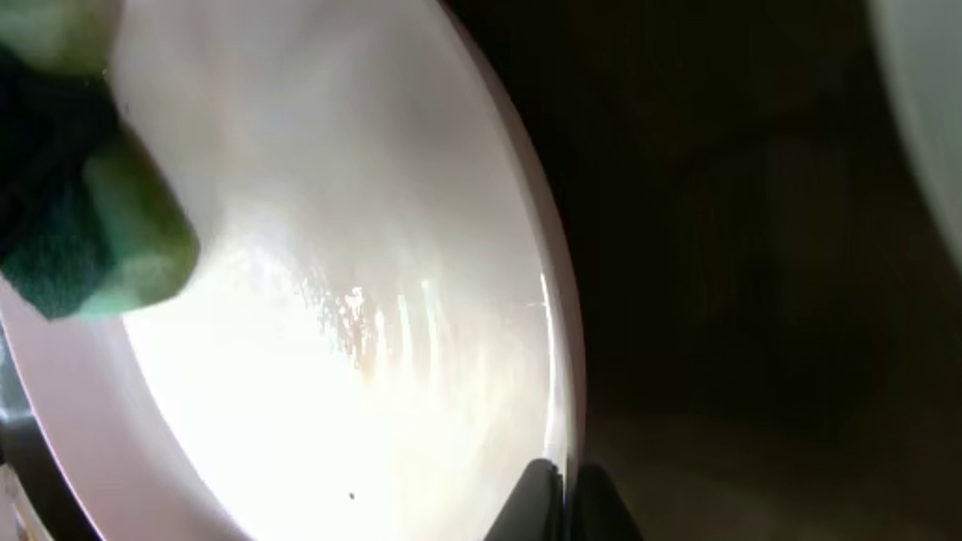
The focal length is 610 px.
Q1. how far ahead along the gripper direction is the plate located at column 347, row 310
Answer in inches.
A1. 1.6 inches from the fingertips.

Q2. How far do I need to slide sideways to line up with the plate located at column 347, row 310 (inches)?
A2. 1.8 inches left, roughly.

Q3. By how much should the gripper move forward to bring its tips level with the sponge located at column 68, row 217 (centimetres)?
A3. It's 6.5 centimetres.

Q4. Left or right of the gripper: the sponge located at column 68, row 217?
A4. Pretty sure it's left.

